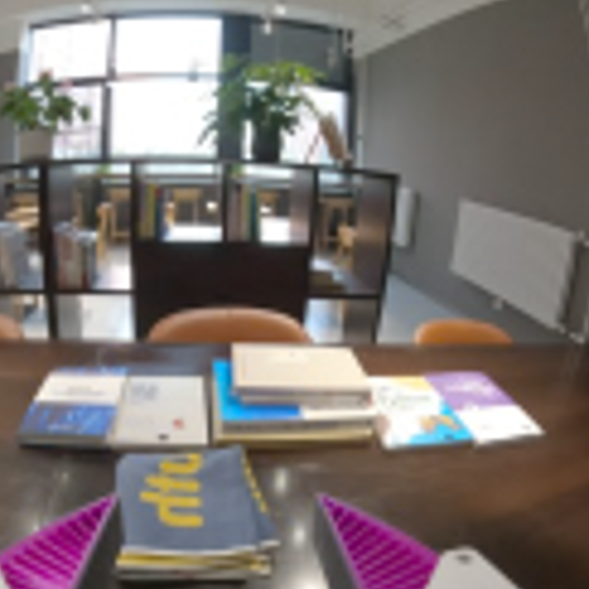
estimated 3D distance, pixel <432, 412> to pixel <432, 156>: 13.2 feet
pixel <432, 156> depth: 13.8 feet
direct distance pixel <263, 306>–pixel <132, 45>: 17.2 feet
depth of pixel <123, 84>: 16.7 feet
